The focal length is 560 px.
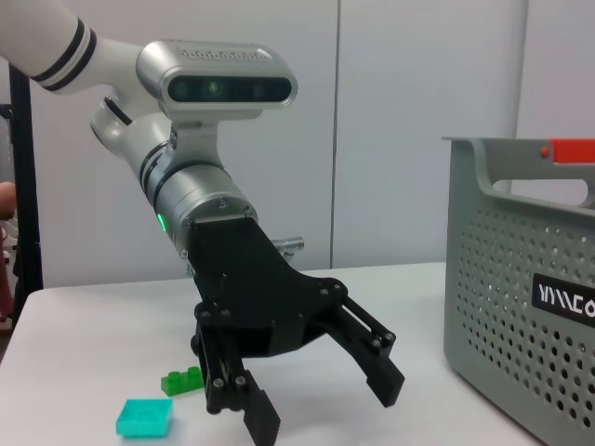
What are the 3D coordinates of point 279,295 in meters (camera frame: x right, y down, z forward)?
(-0.014, 0.042, 0.341)

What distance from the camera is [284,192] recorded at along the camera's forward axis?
2.688ft

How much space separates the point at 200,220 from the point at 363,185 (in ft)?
1.613

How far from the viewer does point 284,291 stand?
0.344 metres

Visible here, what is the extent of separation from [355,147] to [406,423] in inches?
19.67

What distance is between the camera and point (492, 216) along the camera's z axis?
1.319 ft

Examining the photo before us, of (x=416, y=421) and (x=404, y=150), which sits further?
(x=404, y=150)

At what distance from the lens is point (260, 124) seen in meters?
0.790

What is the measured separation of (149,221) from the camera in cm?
76.9

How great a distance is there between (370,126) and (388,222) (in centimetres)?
14.8

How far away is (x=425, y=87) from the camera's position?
0.829 meters

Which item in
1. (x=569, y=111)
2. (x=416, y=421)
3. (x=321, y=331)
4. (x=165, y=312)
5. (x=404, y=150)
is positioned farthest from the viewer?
(x=404, y=150)

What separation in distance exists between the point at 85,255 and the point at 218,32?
342 millimetres

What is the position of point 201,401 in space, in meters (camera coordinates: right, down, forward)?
(-0.076, 0.132, 0.425)

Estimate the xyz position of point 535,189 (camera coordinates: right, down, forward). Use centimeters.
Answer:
(34.5, -5.6, 84.3)

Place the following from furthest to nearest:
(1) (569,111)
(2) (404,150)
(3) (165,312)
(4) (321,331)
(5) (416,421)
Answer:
(2) (404,150), (1) (569,111), (3) (165,312), (5) (416,421), (4) (321,331)

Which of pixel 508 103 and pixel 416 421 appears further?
pixel 508 103

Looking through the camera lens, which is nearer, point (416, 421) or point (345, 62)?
point (416, 421)

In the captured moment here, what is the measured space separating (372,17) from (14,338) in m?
0.600

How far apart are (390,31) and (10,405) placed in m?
0.656

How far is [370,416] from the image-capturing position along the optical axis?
1.333 ft

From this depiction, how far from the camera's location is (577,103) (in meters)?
0.711

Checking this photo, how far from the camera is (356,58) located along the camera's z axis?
80.0 cm
